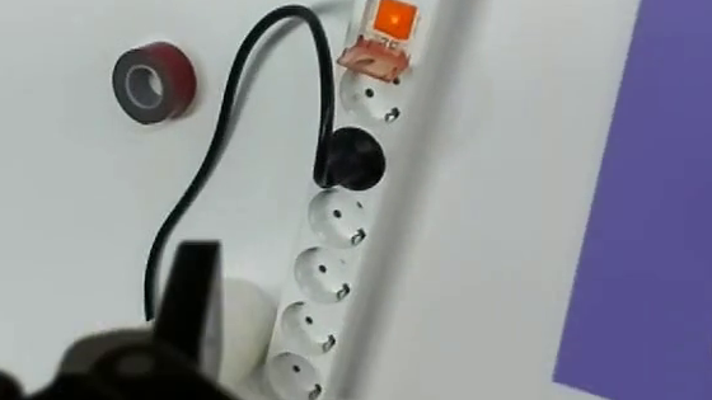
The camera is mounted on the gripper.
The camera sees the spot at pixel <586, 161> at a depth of 21.1 in.
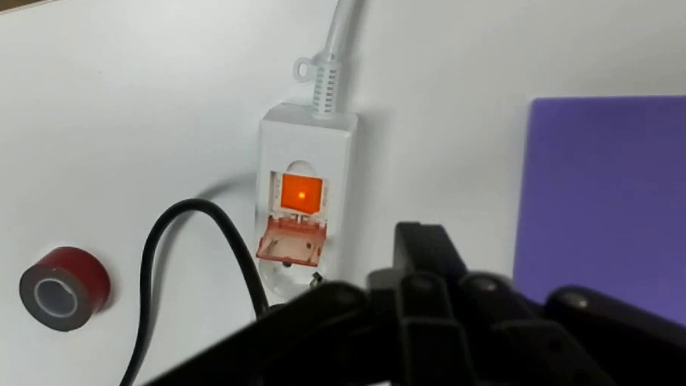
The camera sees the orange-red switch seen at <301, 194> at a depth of 11.4 in.
